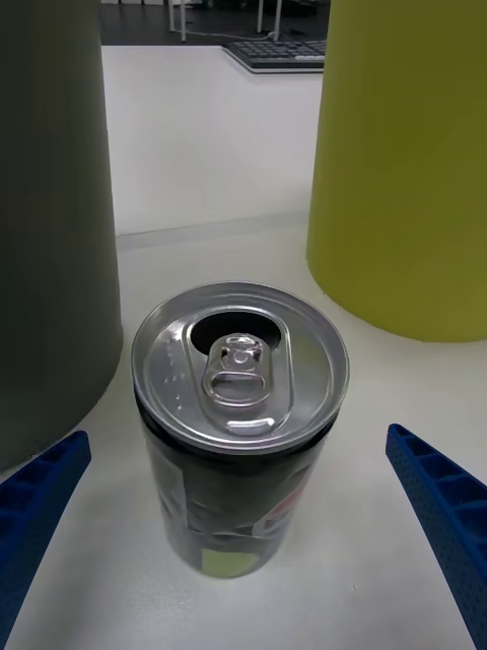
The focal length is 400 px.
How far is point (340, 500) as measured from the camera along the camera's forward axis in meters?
0.175

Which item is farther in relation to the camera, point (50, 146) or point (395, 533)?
point (395, 533)

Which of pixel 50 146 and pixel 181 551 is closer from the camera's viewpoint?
pixel 50 146

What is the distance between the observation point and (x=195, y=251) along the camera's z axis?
0.305 metres

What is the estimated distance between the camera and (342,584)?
15.2 centimetres

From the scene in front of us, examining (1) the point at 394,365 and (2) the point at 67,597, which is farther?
(1) the point at 394,365

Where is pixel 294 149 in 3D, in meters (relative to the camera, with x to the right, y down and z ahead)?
(0.061, -0.204, 0.457)

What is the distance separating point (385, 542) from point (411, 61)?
7.79 inches

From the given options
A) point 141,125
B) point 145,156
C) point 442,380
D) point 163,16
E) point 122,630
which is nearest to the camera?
point 122,630

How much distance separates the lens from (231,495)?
94 mm

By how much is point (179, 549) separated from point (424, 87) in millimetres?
208

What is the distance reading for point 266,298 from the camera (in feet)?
0.370

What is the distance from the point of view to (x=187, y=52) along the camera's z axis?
0.777 meters

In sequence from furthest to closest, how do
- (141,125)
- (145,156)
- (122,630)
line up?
(141,125), (145,156), (122,630)

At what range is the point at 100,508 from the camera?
0.548 feet

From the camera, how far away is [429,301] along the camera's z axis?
0.747 feet

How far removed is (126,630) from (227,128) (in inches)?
19.82

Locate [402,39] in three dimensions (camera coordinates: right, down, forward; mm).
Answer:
(65, -116, 160)

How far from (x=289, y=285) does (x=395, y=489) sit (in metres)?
0.148

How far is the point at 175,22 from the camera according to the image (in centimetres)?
355.6

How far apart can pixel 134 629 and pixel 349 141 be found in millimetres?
232

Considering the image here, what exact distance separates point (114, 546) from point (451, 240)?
20.7 cm

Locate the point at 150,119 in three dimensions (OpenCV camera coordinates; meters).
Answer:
(-0.117, -0.267, 0.509)
